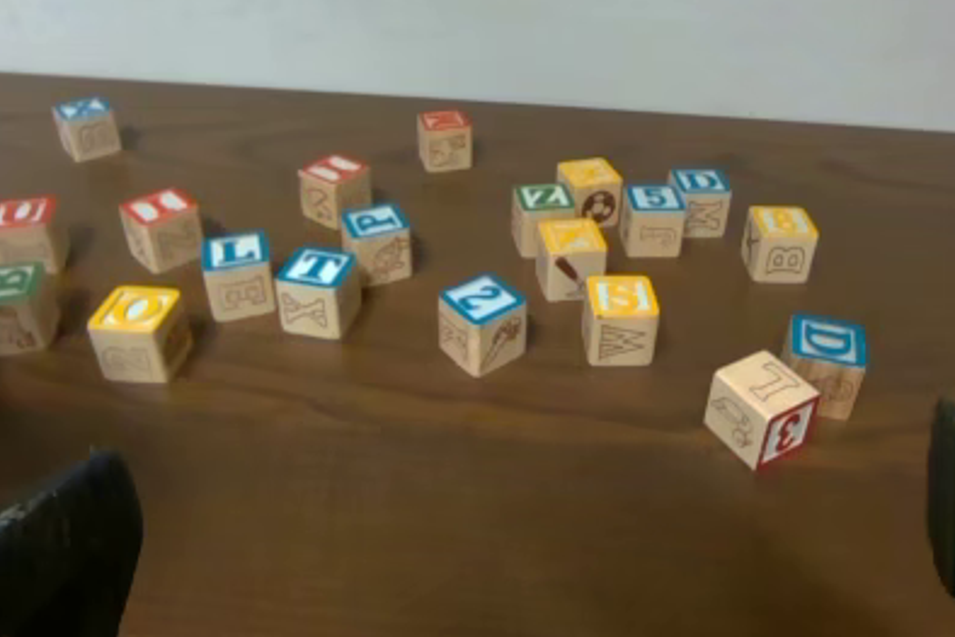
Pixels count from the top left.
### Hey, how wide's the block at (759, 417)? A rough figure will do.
4 centimetres

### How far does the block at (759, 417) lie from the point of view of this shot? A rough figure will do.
29 centimetres

